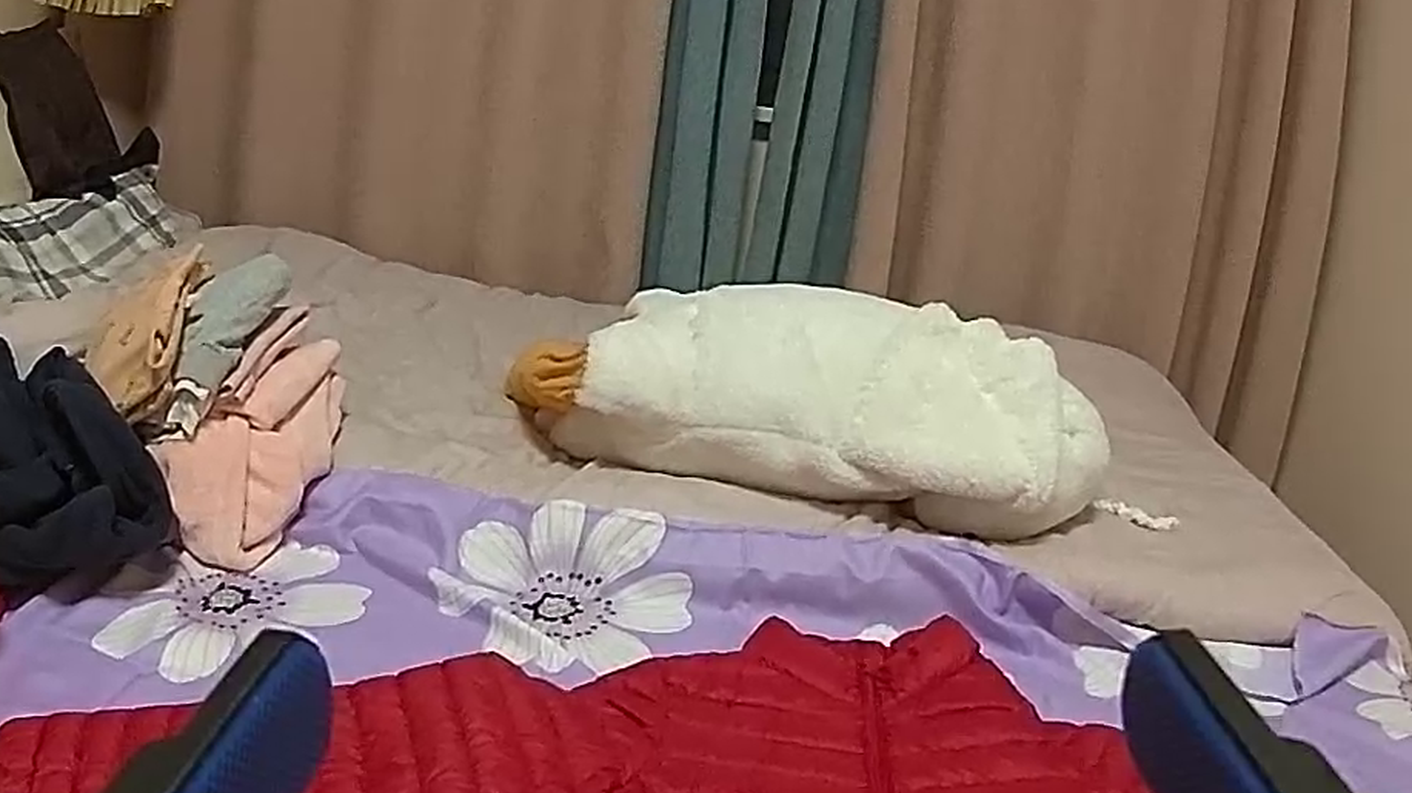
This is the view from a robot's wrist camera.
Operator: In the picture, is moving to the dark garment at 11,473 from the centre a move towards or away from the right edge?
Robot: away from
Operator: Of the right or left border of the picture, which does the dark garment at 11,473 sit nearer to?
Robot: left
